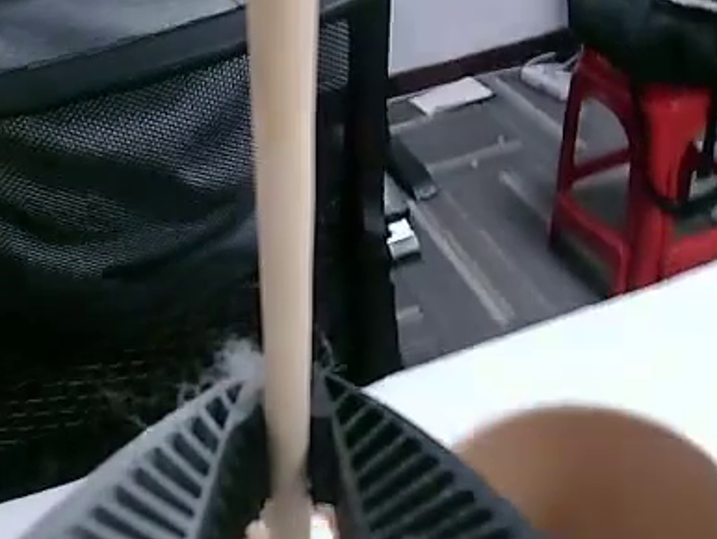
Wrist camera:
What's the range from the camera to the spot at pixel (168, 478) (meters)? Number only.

0.10

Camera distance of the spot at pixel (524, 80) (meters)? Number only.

2.47

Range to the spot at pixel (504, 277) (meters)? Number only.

1.77

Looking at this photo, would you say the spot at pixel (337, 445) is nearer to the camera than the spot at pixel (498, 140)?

yes

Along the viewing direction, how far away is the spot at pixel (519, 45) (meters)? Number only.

2.53

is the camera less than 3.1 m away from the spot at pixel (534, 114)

yes

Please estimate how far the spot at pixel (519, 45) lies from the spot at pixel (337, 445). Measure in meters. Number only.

2.56

